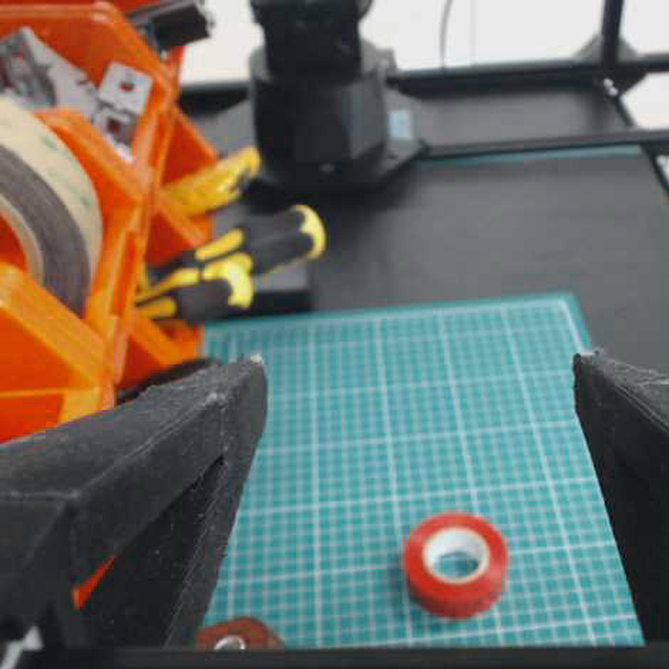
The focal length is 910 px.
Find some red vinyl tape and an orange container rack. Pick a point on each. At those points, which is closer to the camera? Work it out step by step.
Red vinyl tape: pixel (453, 533), depth ≈ 53.5 cm
Orange container rack: pixel (64, 362), depth ≈ 28.8 cm
Depths: 28.8 < 53.5
Closer to the camera: orange container rack
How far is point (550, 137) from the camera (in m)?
0.902
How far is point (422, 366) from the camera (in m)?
0.676
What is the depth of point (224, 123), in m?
0.919
